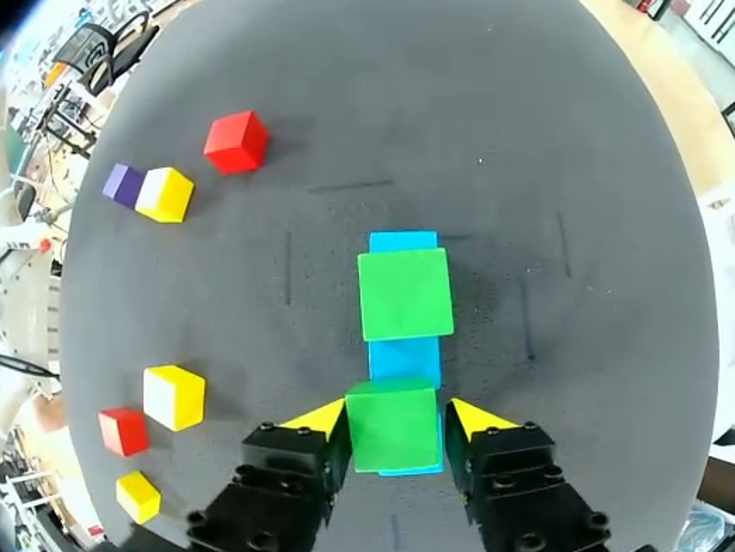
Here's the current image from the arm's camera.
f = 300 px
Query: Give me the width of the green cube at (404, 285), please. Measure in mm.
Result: ~29 millimetres
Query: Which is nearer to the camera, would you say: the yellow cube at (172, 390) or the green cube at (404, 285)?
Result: The green cube
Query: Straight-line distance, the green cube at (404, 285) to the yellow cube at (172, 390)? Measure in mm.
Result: ~141 millimetres
